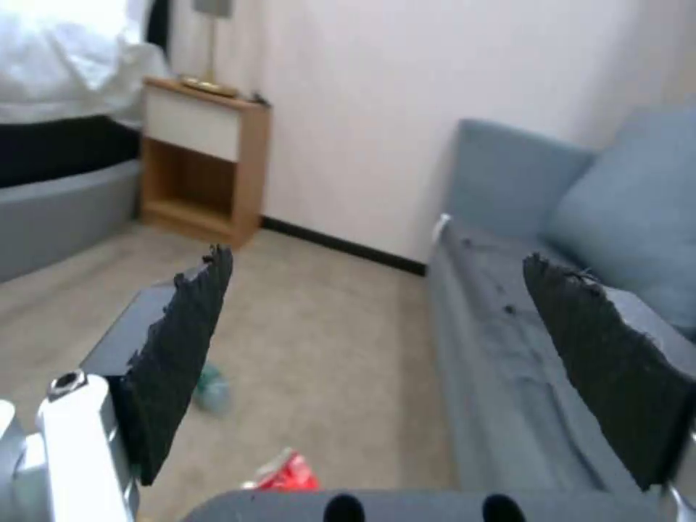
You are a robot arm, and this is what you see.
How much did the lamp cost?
The photo can't tell us what the lamp cost.
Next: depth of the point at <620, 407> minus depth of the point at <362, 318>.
About -45.8 in.
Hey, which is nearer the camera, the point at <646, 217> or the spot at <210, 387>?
The spot at <210, 387>.
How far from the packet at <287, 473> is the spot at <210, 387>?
About 8.8 in.
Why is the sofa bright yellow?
It isn't yellow; it's greyish blue.
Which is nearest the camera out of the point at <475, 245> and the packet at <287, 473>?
The packet at <287, 473>.
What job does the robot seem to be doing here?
Probably picking up litter from the floor.
